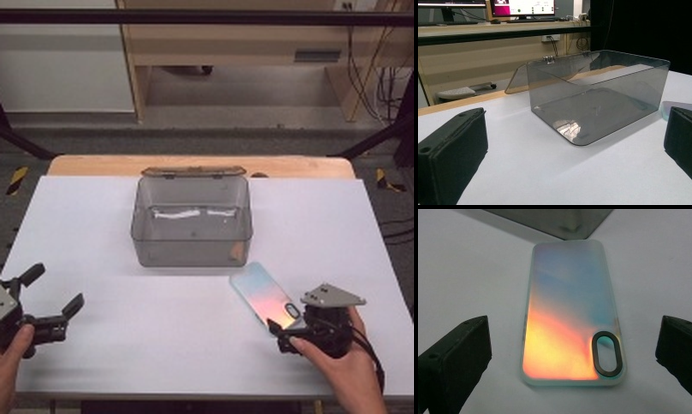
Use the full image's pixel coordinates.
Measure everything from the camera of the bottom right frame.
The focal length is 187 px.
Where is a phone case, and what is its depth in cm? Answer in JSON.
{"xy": [568, 294], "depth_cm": 17.3}
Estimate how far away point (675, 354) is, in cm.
8.1
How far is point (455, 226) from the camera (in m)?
0.239
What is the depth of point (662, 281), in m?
0.178
